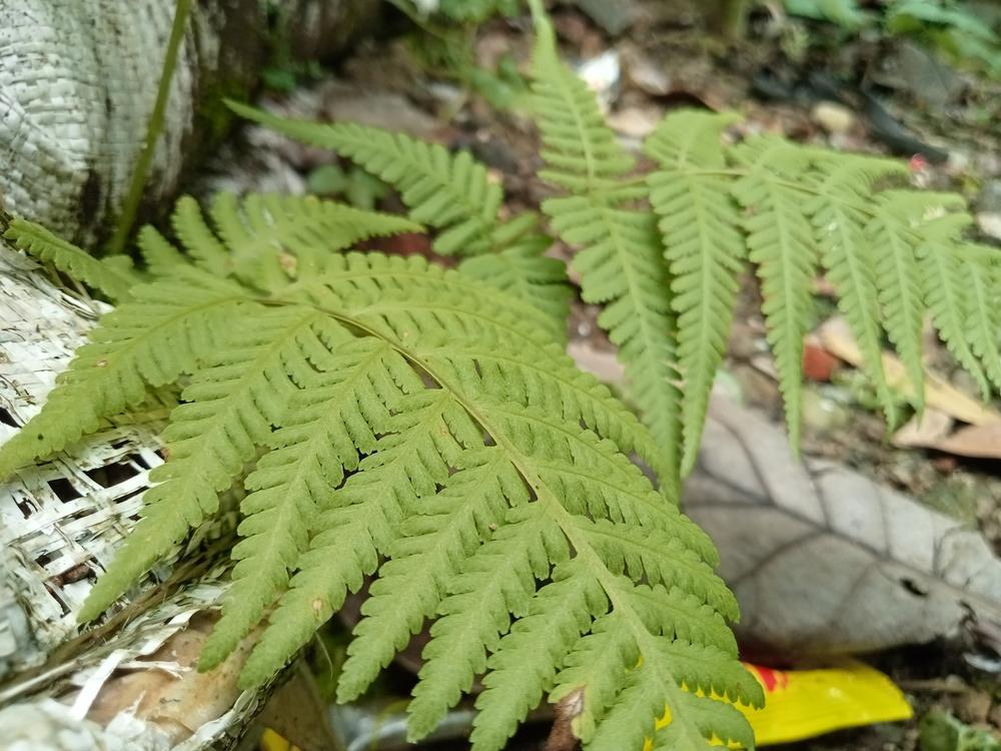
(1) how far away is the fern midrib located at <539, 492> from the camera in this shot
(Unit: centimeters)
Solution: roughly 24.6 centimeters
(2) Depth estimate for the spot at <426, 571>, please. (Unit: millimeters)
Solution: roughly 231 millimeters
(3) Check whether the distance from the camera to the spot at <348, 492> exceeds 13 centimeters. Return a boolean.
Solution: true
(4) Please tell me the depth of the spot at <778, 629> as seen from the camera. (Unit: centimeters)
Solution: roughly 33.4 centimeters
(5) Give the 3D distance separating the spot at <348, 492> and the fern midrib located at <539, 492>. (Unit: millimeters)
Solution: roughly 40 millimeters
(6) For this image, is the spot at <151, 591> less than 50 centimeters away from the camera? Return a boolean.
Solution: true
